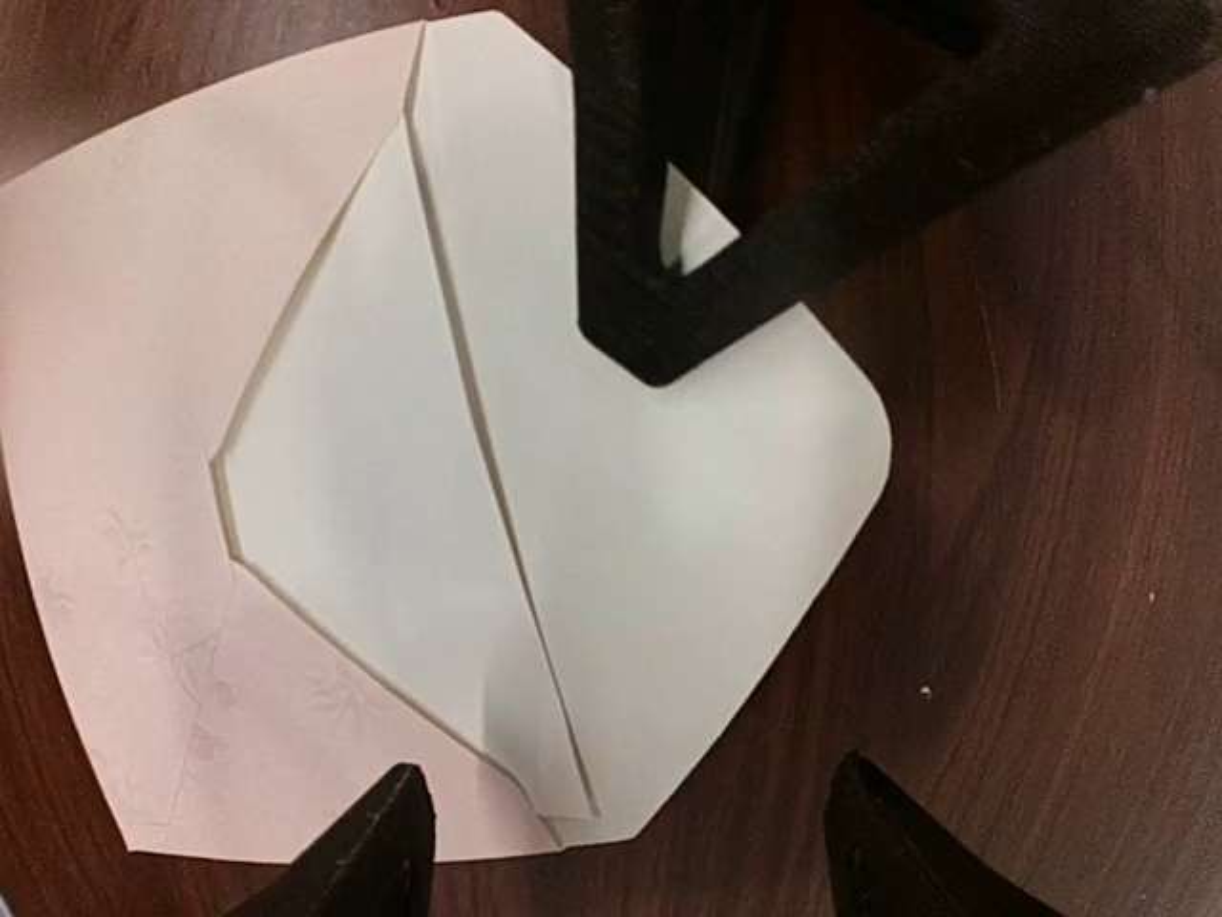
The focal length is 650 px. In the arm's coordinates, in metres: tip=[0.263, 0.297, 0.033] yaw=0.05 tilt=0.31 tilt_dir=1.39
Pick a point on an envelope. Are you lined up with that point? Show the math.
Envelope: at (354, 520)
Going straight down, the gripper lands at: (621, 734)
Offset right in the picture ≈ -0.045 m
Offset up in the picture ≈ 0.042 m
Picture right, in the arm's axes = (cos(yaw), sin(yaw)) = (cos(0.05), sin(0.05)) = (0.999, 0.050)
Picture up, in the arm's axes = (-sin(yaw), cos(yaw)) = (-0.050, 0.999)
Move = offset right × picture right + offset up × picture up = -0.045 × (0.999, 0.050) + 0.042 × (-0.050, 0.999) = (-0.047, 0.040) m
Goal = tip + move = (0.263, 0.297) + (-0.047, 0.040) = (0.216, 0.337) m
Distance to move = √((-0.047)² + 0.040²) = 0.062 m
Lined up (within 0.02 m)? 0.062 ≥ 0.02, so no
